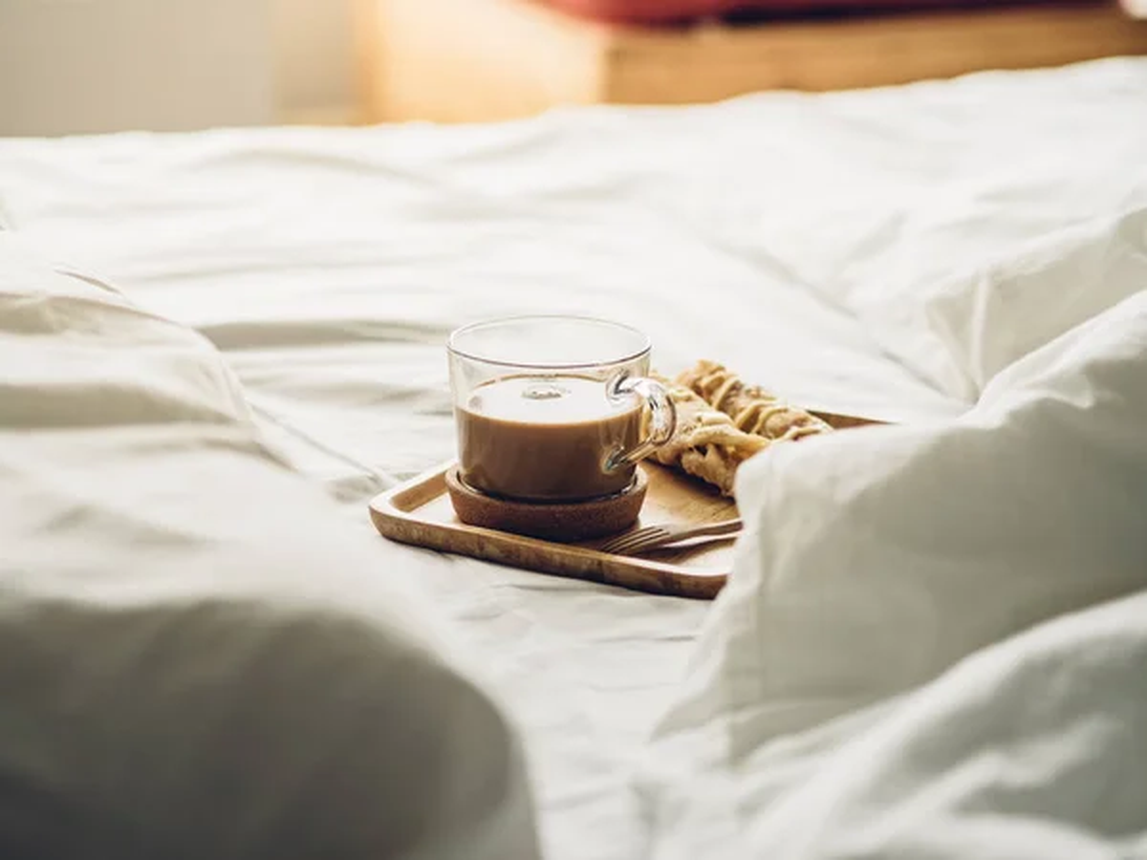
Relative to the camera, the wooden fork located at (666, 537) sits at a depth of 105.3 cm.
The depth of the wooden coaster located at (549, 513) is 105.0 cm.
distance from the point at (65, 555) to the flaky pastry located at (750, 404) is roughly 42.2 cm
